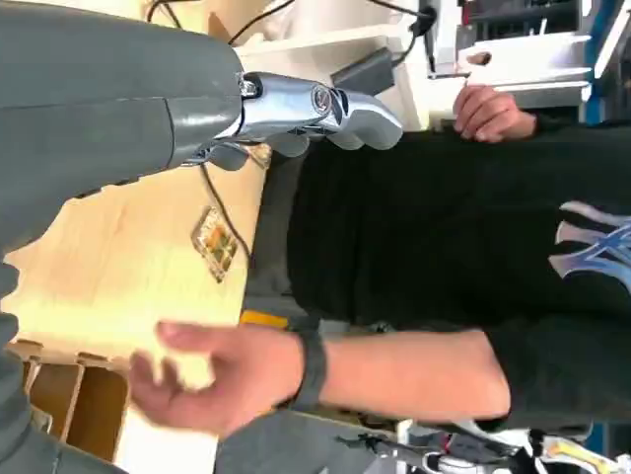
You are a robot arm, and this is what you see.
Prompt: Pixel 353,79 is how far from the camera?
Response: Estimated at 460 mm.

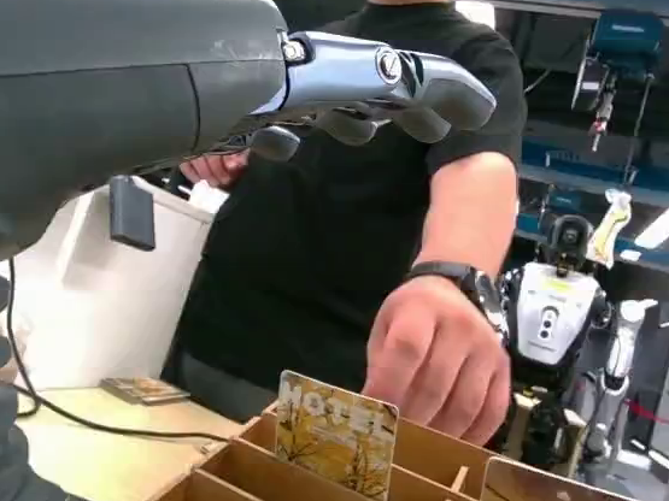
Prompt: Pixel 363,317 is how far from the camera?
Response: Estimated at 636 mm.

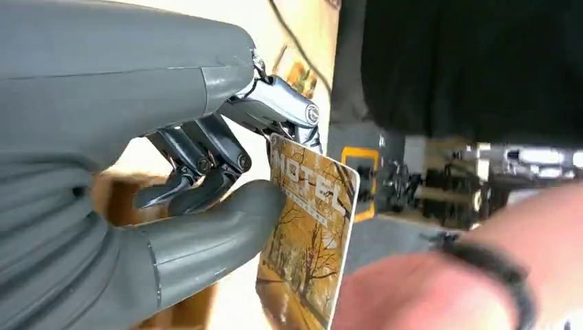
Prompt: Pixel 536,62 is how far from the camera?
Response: Estimated at 335 mm.

